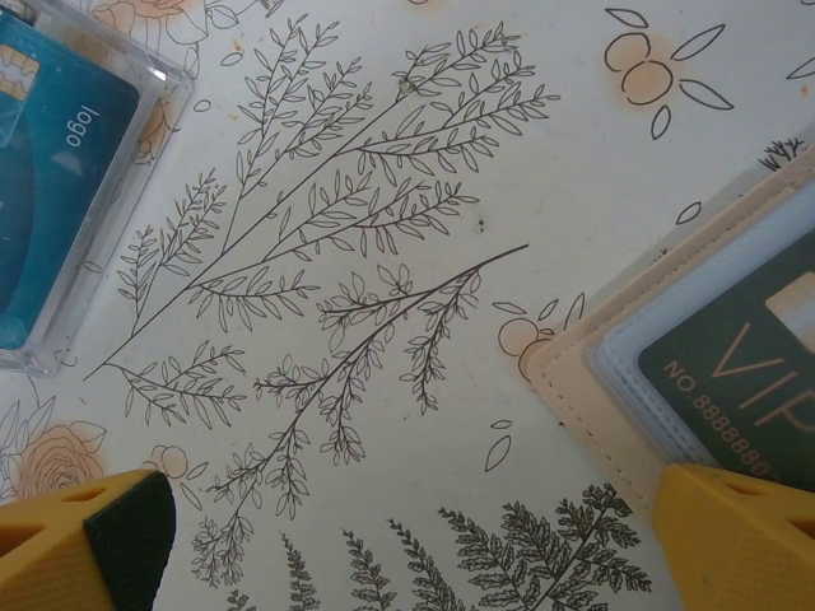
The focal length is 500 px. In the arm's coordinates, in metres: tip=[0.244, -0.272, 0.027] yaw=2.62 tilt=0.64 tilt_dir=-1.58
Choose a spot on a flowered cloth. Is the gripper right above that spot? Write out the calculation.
Flowered cloth: pixel (383, 255)
Spot straight below the gripper: (444, 468)
Error right in the picture ≈ -0.014 m
Error up in the picture ≈ 0.050 m
Picture right, in the arm's axes = (cos(yaw), sin(yaw)) = (cos(2.62), sin(2.62)) = (-0.867, 0.498)
Picture up, in the arm's axes = (-sin(yaw), cos(yaw)) = (-0.498, -0.867)
Move = error right · picture right + error up · picture up = -0.014 · (-0.867, 0.498) + 0.050 · (-0.498, -0.867) = (-0.013, -0.050) m
Target = tip + move = (0.244, -0.272) + (-0.013, -0.050) = (0.231, -0.322) m
Length of the move = √((-0.013)² + (-0.050)²) = 0.052 m
Lined up (within 0.02 m)? 0.052 ≥ 0.02, so no
